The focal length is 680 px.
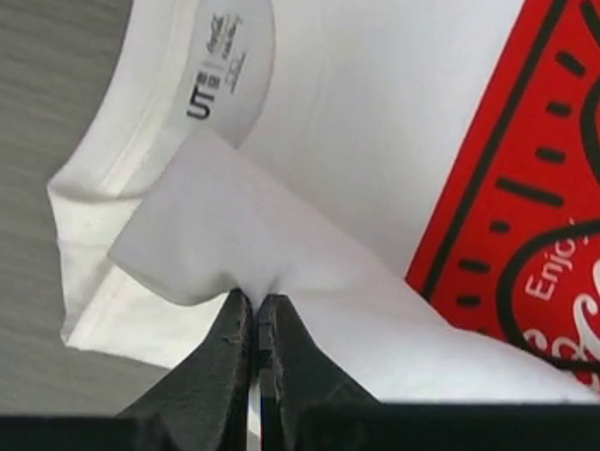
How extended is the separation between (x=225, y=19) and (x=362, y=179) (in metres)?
0.097

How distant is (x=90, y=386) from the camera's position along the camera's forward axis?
0.347 metres

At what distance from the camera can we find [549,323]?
341 millimetres

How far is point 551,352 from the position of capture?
0.345m

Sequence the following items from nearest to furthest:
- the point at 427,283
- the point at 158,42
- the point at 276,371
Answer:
the point at 276,371 → the point at 158,42 → the point at 427,283

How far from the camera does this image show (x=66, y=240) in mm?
324

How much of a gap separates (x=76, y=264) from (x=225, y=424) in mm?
271

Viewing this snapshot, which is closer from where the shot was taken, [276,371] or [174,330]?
[276,371]

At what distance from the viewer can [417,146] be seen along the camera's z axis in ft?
1.045

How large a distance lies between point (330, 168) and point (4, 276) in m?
0.171

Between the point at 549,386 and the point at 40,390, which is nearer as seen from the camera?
the point at 549,386

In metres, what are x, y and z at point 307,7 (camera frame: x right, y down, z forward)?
(0.003, -0.098, 0.302)

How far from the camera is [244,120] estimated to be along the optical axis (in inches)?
12.36

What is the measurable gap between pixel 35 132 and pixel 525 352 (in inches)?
10.00

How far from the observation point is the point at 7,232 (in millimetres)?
326

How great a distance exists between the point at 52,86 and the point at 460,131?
19.2 cm

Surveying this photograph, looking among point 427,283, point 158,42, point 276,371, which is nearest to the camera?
point 276,371

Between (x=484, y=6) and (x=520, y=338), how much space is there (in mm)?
163

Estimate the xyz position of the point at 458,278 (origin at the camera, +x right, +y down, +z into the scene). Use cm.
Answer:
(7.8, 2.6, 33.5)

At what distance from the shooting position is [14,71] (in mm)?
307

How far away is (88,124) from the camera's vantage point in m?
0.314

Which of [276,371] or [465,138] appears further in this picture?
[465,138]

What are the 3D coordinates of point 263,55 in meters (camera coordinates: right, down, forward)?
(-0.017, -0.077, 0.307)
